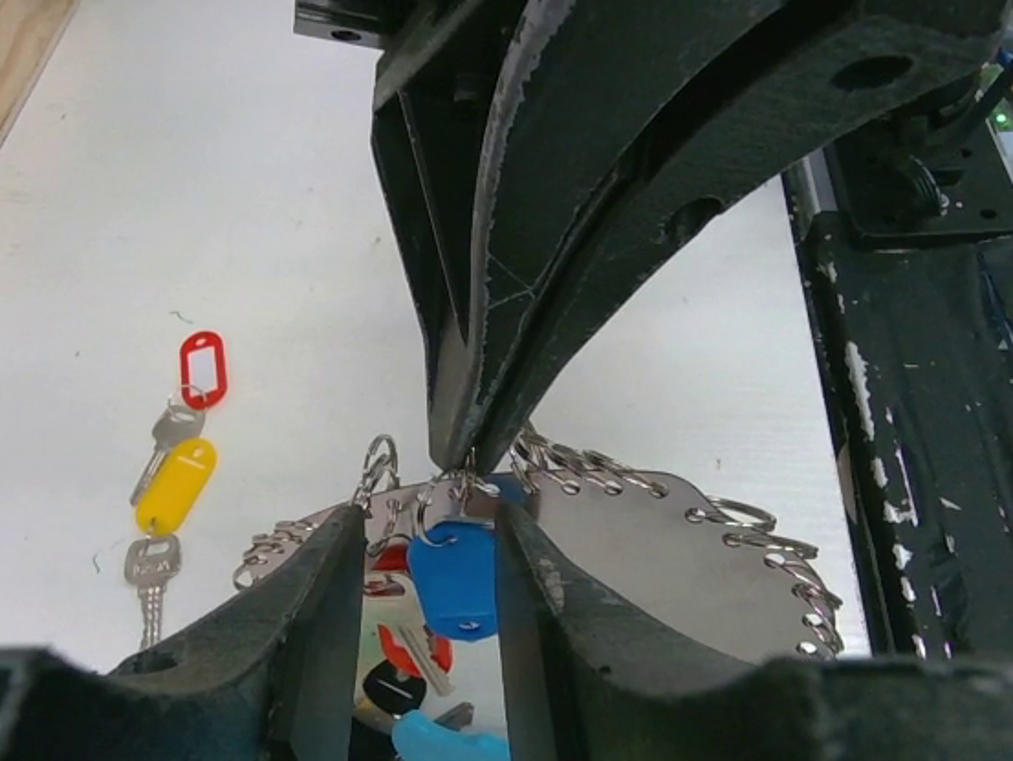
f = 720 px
Which direction, left or right, would a camera pan that heads toward the red tag near column 200, row 354? left
Reading the picture like a line of English text, which of the blue tag near column 453, row 574 or the red tag near column 200, row 354 would you reach last? the blue tag
If this image were a map with north pointing up, which of the red tag near column 200, row 354 or the blue tag near column 453, row 574 would lie further north? the red tag
